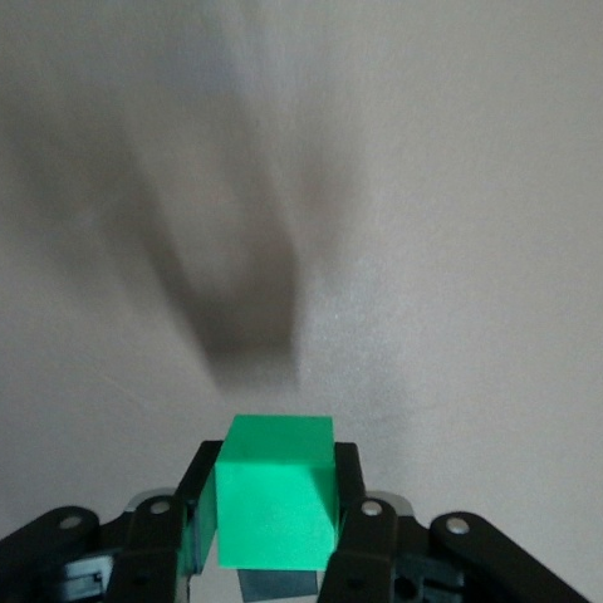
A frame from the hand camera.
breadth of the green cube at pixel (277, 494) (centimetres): 3.3
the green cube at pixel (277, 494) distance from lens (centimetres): 13.4
